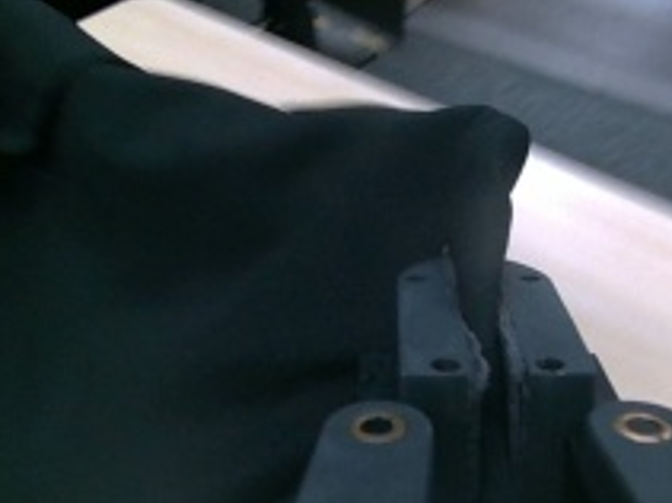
pixel [383, 173] distance from lens (cm):
12
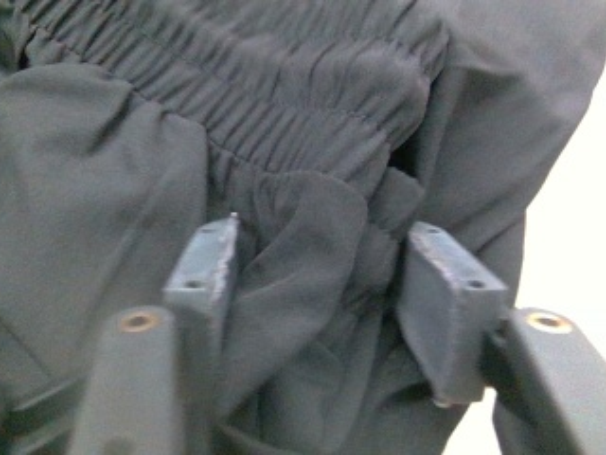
pixel [46, 260] distance from lens (cm):
10
